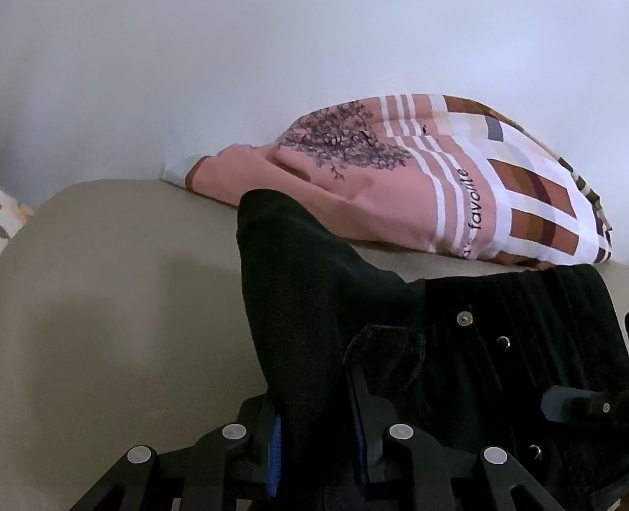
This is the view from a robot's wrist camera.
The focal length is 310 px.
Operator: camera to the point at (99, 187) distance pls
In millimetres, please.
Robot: 357 millimetres, roughly.
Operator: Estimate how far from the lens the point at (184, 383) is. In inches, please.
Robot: Approximately 7.5 inches.
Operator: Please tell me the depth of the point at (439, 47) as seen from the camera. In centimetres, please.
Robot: Somewhere near 36.1 centimetres.
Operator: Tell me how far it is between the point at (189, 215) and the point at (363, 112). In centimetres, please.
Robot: Straight line: 28.3 centimetres.
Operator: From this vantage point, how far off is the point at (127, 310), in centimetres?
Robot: Close to 22.5 centimetres.
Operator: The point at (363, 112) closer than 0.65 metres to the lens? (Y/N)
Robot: Y
